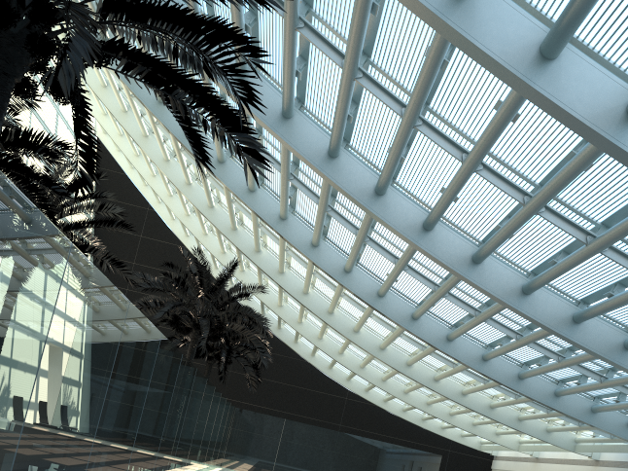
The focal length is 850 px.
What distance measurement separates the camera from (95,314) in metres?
8.57

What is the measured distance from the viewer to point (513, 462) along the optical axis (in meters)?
33.8

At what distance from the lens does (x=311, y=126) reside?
1412cm

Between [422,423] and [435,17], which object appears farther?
[422,423]

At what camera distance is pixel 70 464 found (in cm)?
875

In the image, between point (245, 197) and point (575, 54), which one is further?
point (245, 197)

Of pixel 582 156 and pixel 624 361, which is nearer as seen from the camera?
pixel 582 156

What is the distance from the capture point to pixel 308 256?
65.0 ft

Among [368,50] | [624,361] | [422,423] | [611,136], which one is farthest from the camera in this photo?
[422,423]

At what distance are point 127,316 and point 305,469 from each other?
2695cm

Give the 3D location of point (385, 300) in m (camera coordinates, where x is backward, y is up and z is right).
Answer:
(-19.66, -1.49, 1.65)

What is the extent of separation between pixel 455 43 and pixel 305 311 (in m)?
22.7

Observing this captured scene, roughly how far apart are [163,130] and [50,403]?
1676 centimetres

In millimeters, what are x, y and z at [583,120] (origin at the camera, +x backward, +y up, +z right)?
(-7784, 1026, 2431)

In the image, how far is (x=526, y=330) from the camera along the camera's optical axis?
16.6 meters

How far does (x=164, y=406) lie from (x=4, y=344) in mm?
8842

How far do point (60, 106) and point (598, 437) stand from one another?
22.7m

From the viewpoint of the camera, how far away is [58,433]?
8057mm

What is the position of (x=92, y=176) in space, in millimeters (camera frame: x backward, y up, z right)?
(-10157, 638, -2520)

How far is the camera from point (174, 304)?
2540 cm

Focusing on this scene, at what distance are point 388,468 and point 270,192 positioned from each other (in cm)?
1932

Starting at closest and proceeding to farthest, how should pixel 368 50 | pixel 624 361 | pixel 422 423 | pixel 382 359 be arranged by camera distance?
pixel 368 50
pixel 624 361
pixel 382 359
pixel 422 423

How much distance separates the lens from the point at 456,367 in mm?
22225
